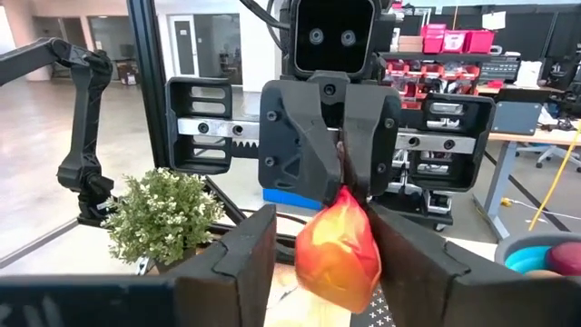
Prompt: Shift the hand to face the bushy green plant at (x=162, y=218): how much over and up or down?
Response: Left 0.215 m; down 0.184 m.

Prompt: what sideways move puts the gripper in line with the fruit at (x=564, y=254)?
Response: Right 0.274 m.

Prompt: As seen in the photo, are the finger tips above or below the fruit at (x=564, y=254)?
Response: Above.

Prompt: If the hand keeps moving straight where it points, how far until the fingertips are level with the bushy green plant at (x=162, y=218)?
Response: Approx. 0.303 m.

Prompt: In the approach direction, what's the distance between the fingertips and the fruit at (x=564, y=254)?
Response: Approx. 0.156 m.

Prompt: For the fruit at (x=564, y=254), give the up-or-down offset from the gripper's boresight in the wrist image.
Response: Down 0.139 m.

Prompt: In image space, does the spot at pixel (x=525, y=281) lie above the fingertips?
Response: No.

